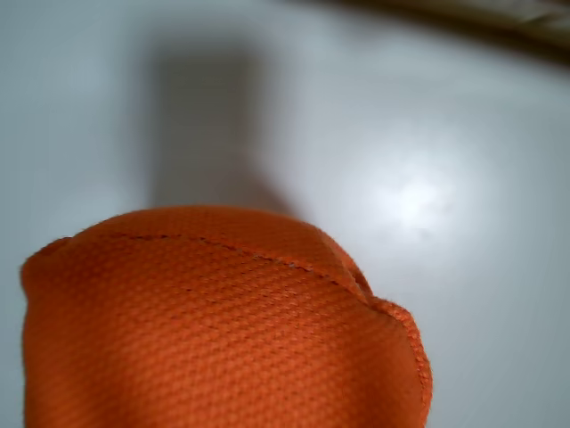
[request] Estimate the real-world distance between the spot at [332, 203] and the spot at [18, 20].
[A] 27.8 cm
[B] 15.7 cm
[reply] B
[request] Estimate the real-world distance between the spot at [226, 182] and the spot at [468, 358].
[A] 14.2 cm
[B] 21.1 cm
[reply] A
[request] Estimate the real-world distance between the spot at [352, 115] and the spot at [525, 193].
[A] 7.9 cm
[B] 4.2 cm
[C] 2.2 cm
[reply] A
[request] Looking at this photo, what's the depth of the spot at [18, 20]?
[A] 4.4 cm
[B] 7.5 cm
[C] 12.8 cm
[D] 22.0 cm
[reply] C
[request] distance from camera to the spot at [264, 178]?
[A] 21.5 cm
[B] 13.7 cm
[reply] B
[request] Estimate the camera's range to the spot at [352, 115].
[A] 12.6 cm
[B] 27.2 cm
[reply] A
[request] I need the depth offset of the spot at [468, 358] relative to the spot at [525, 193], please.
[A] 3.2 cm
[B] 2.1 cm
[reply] B
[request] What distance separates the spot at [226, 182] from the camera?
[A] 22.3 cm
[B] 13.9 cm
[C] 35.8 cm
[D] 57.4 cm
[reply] B
